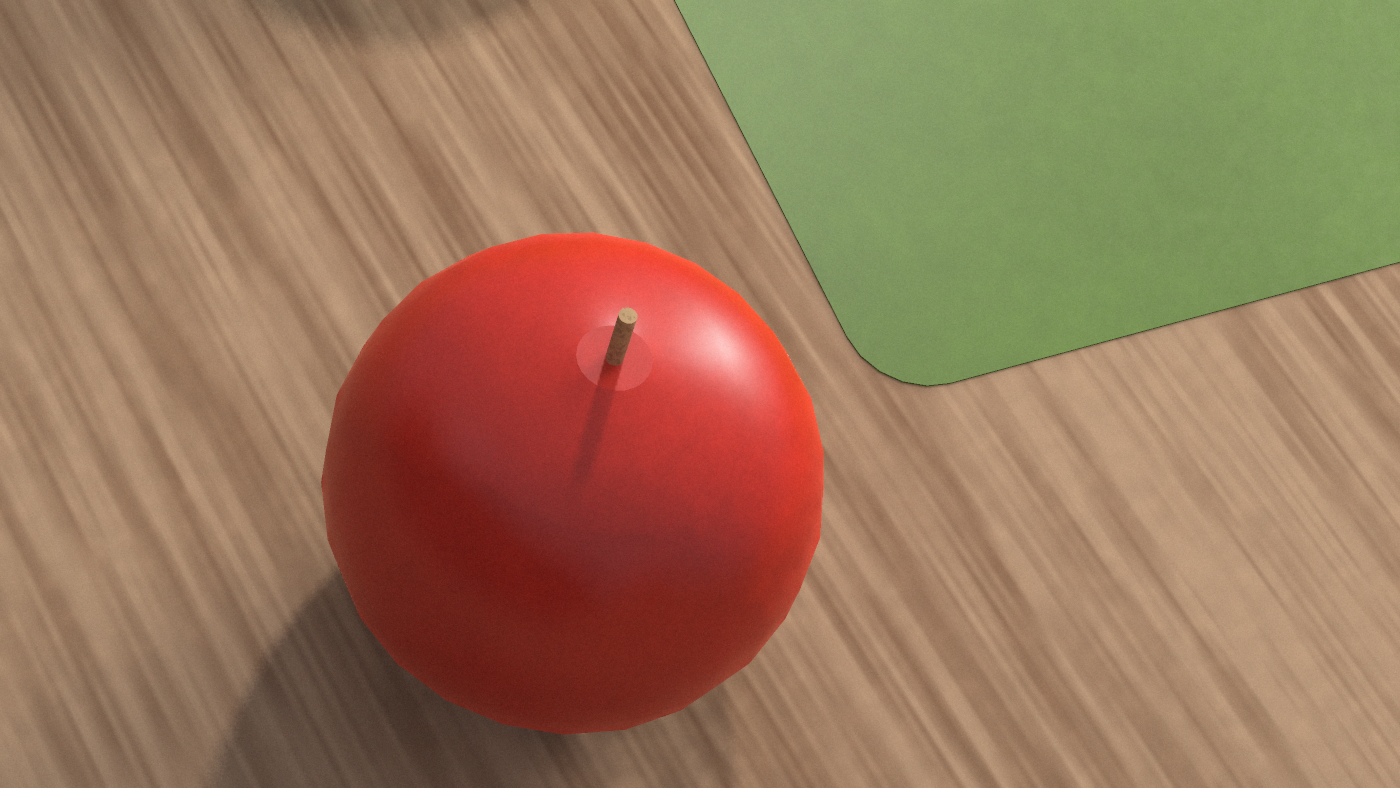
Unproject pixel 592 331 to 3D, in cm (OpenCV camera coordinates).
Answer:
(-1.4, -0.8, 33.8)

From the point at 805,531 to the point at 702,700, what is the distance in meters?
0.048

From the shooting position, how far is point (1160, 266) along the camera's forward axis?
1.478 feet

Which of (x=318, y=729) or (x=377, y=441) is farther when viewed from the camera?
(x=318, y=729)

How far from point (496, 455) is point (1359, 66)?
23.1 cm

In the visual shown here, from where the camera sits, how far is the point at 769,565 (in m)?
0.344

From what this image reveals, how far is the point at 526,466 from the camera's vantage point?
1.081ft

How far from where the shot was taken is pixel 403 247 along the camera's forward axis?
420 mm

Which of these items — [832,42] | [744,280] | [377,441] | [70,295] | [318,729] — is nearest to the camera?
[377,441]

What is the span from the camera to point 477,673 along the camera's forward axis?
13.43 inches

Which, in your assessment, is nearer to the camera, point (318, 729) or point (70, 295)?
point (318, 729)

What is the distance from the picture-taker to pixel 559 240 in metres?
0.355

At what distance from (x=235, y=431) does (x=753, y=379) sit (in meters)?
0.095

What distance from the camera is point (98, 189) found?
0.414 meters

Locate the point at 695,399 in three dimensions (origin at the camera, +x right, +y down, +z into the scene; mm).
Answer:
(-1, 1, 337)

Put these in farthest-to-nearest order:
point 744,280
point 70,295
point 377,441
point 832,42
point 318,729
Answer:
point 832,42 > point 744,280 > point 70,295 > point 318,729 > point 377,441

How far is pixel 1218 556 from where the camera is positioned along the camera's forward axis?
0.420 m

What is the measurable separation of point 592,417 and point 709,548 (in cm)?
2.3

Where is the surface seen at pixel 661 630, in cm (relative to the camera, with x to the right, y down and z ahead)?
(-0.5, 3.1, 33.6)

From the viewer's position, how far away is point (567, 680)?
339 millimetres

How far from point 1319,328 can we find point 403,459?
19.0cm

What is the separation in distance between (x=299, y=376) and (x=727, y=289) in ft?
0.267
